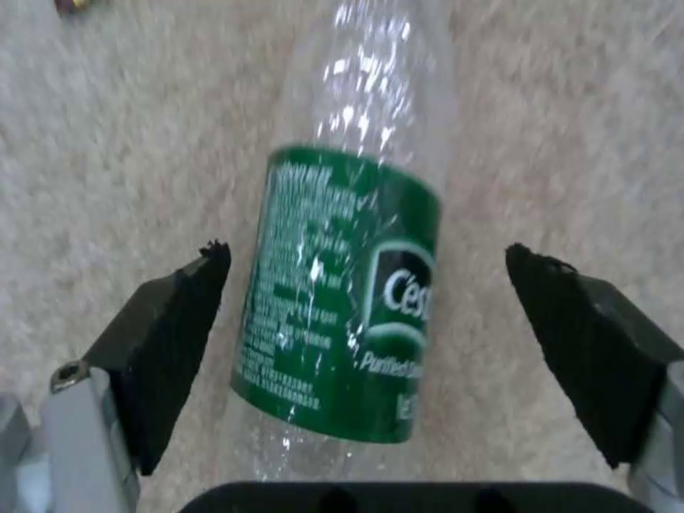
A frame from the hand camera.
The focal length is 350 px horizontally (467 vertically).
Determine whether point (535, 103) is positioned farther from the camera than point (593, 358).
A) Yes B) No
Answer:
A)
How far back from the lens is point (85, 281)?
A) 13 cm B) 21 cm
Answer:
A)
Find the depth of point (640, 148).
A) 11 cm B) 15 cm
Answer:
B)
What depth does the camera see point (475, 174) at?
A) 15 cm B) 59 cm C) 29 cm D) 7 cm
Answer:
A)
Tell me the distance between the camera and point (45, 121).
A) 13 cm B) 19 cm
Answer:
A)
